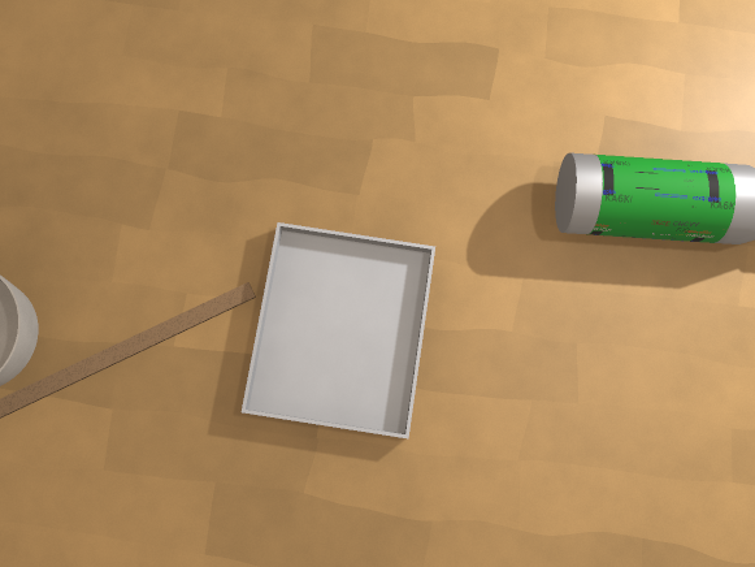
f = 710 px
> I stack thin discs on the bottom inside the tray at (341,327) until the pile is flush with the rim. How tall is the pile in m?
0.01 meters
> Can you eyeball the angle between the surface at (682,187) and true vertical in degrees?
90 deg
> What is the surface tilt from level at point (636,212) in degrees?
39 deg
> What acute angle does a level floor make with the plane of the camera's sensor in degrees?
10 deg
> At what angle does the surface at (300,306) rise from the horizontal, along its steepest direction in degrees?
0 deg
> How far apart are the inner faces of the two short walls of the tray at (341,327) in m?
0.11 meters
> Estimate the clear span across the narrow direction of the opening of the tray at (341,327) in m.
0.09 meters
